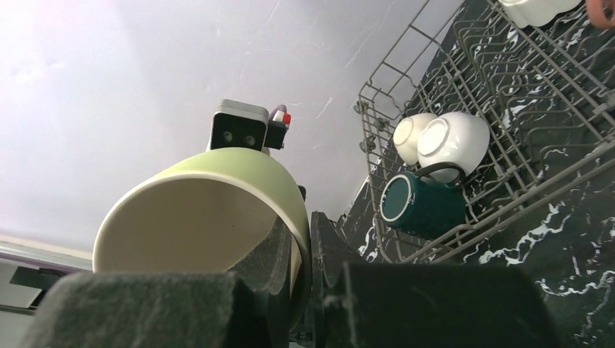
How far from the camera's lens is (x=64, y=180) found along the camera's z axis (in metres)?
0.696

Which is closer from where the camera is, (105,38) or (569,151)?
(569,151)

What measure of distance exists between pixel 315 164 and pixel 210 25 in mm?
370

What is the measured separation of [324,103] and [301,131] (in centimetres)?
8.3

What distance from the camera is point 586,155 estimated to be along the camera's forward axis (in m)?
0.325

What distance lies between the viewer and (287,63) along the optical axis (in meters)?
0.659

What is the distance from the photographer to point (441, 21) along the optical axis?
2.192ft

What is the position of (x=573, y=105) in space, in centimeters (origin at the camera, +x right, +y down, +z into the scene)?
(29.7, -8.0, 34.8)

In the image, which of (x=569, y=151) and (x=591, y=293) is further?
(x=569, y=151)

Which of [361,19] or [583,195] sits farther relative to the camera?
[361,19]

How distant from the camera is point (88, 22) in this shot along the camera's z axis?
0.581 metres

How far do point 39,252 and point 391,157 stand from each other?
842mm

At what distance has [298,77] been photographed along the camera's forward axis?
0.674 metres

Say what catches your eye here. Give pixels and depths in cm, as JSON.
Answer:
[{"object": "dark green cup", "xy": [421, 203], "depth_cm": 40.9}]

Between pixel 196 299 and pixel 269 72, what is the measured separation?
674mm

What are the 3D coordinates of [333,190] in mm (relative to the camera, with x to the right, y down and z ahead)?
(66, 33, 802)

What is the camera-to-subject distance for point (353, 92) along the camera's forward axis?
70.5cm

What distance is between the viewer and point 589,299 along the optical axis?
0.284 metres
